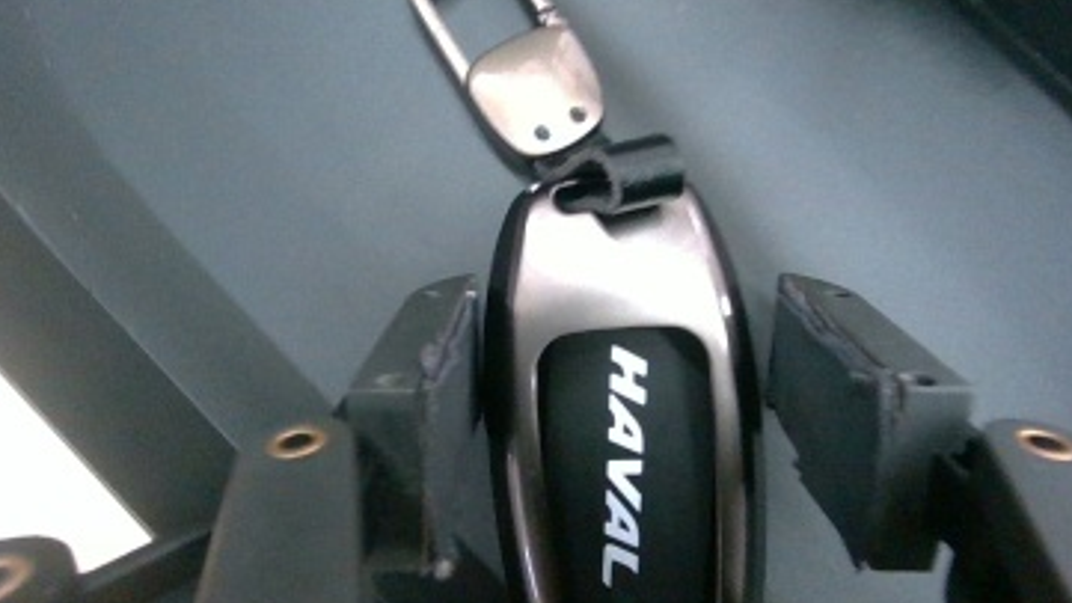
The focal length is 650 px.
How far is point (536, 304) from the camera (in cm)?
8.7
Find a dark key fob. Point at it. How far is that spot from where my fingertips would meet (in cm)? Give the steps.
Where the fingertips would meet: at (623, 325), depth ≈ 11.2 cm
Dark key fob: at (622, 411), depth ≈ 8.5 cm
Ahead = object depth − fingertip depth = 8.5 − 11.2 = -2.7 cm
Right of the fingertips ≈ -0.2 cm
Down from the fingertips ≈ 1.0 cm
Total distance = √(ahead² + right² + down²) = √((-2.7)² + (-0.2)² + 1.0²) = 2.9 cm
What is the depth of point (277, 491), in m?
0.060
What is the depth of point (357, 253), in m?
0.114
